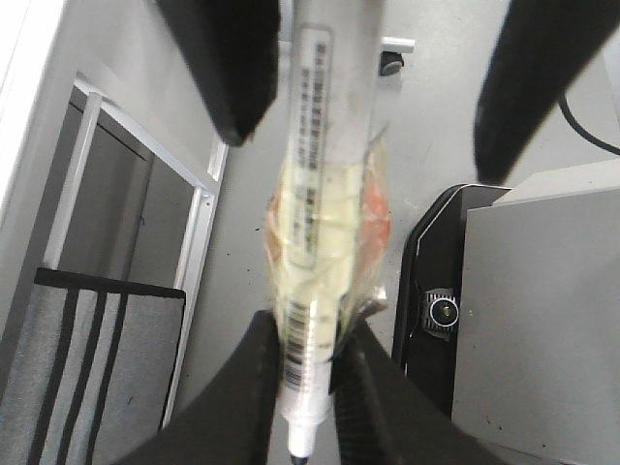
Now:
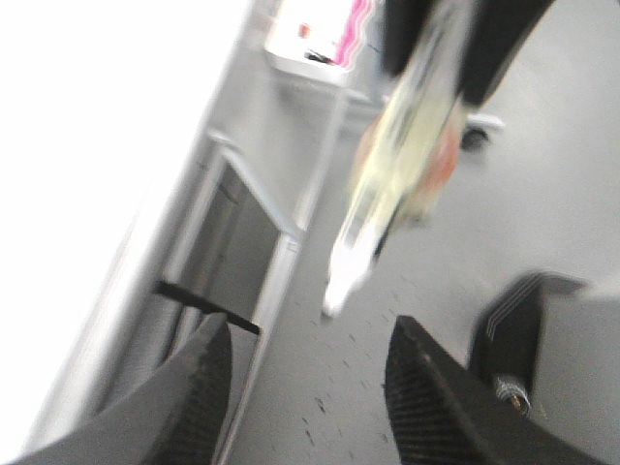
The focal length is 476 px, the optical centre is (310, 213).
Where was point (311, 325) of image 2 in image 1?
[247, 270]
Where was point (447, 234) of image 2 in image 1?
hidden
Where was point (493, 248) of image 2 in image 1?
[415, 170]
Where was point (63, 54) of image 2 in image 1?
out of view
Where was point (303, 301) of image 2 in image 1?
[236, 249]
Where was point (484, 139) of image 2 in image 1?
[399, 60]
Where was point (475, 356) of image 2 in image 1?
[405, 276]
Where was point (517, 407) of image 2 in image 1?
[448, 317]
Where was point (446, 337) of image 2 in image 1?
[379, 262]
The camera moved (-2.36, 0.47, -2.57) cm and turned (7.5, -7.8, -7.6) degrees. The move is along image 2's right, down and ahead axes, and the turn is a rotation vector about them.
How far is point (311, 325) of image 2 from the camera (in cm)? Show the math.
Same point in image 1: (247, 270)
Lens distortion: small
Corrected for the turn = (247, 270) rotated by (-7.5, 7.8, 7.6) degrees = (300, 329)
Shift in x = 300 - 311 = -11 px
Pixels from centre = 300 - 310 = -10 px
Depth = (focal length * move right - pixels from centre * move ahead) / shift = (476 * (-2.36) - (-10) * (-2.57)) / (-11) = (-1123.36 - 25.7) / (-11) = -1149.06 / (-11) = 104.5 cm
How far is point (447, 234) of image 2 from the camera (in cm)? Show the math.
Same point in image 1: hidden, so can't triangulate
Estimated depth: about 108.0 cm
